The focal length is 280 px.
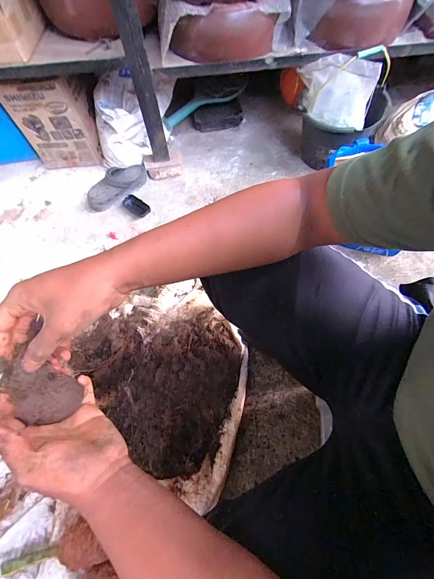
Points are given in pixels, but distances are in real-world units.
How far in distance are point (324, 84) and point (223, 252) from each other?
2.593 ft

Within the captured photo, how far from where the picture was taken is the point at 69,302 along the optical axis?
26.0cm

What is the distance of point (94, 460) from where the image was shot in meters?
0.267

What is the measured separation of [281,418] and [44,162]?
1227 millimetres

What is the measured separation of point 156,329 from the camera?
2.600 ft

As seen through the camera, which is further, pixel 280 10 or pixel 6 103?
pixel 6 103

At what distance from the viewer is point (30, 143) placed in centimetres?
101.5

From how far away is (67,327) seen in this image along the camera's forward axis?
26.2 cm

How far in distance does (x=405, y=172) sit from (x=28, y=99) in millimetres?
1096

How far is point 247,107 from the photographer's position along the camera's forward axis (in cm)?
111.7

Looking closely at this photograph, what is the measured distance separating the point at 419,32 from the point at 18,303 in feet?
3.870

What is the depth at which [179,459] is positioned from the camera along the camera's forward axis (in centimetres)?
62.6

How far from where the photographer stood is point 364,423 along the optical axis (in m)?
0.395

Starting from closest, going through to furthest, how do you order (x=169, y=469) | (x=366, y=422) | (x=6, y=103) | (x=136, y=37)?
(x=366, y=422)
(x=169, y=469)
(x=136, y=37)
(x=6, y=103)

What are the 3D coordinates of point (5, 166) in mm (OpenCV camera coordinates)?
(-841, -488, 1107)

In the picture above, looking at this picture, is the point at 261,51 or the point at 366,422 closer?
the point at 366,422

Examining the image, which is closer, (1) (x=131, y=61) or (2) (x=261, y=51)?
(1) (x=131, y=61)

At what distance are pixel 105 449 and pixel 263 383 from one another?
50.2cm

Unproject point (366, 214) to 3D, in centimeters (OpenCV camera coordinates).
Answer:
(15.1, -7.6, 28.2)

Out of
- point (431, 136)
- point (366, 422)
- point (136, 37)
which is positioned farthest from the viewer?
point (136, 37)

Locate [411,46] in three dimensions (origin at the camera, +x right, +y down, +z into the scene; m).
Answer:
(0.554, -0.692, 0.794)

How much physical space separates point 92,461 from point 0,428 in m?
0.087

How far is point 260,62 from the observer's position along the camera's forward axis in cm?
77.0
